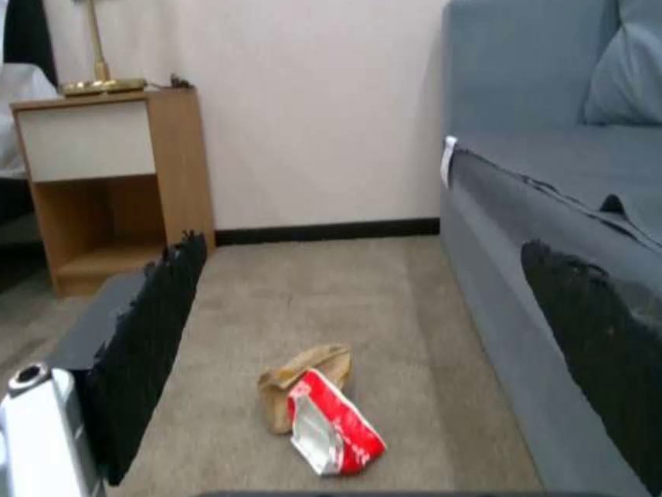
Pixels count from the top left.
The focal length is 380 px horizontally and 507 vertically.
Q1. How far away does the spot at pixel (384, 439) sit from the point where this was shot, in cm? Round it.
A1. 64

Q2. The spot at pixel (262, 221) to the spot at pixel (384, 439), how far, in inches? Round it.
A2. 35

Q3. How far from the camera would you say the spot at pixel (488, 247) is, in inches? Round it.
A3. 26

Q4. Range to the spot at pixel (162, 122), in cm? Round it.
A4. 106

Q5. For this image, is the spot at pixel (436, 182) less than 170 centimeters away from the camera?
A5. Yes

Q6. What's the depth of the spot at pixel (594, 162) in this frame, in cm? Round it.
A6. 57

